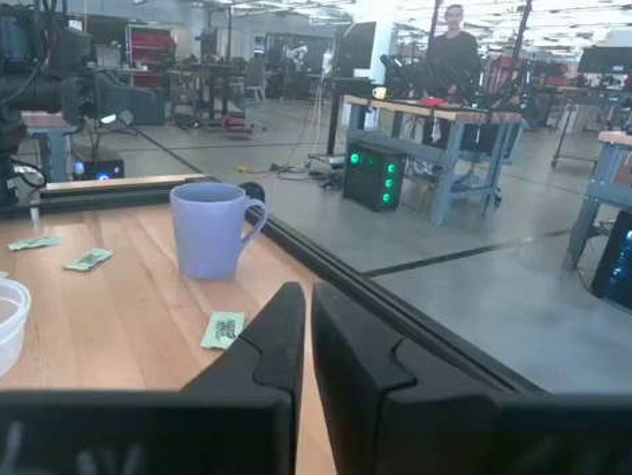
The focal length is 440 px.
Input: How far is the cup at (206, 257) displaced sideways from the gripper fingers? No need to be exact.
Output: Left: 8 centimeters.
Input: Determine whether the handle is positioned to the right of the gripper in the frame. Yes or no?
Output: No.
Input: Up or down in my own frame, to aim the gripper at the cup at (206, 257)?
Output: Down.
